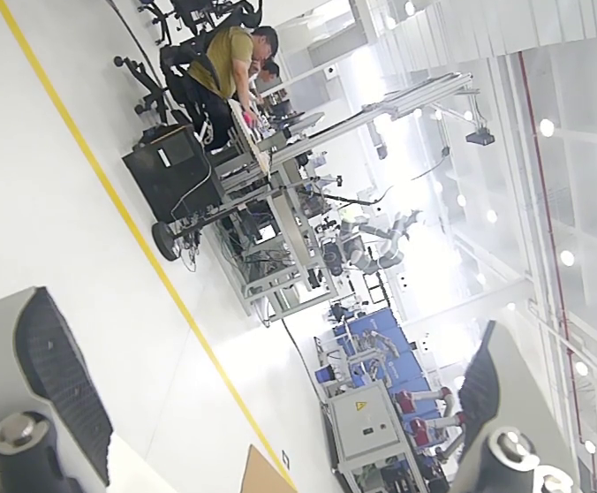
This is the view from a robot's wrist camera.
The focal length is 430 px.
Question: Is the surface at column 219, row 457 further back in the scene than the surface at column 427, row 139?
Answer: No

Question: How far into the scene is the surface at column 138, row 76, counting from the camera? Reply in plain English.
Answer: The depth is 3.33m.

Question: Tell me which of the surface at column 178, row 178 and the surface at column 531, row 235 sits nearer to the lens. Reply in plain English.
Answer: That's the surface at column 178, row 178.

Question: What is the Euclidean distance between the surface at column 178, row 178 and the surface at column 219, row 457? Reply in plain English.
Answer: approx 1.66m

